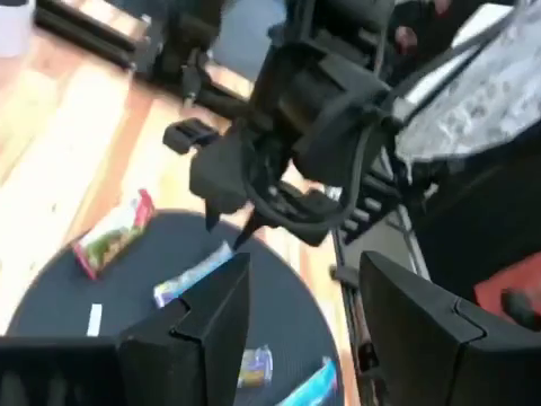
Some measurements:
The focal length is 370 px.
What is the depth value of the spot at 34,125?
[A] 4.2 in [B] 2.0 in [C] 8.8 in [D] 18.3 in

D

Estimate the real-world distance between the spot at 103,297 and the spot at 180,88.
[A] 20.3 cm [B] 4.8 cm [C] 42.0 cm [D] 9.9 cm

C

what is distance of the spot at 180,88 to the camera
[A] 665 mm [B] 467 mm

A

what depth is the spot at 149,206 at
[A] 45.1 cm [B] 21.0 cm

A

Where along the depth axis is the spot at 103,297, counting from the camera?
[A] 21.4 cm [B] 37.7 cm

B

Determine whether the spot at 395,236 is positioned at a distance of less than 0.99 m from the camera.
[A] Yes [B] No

B

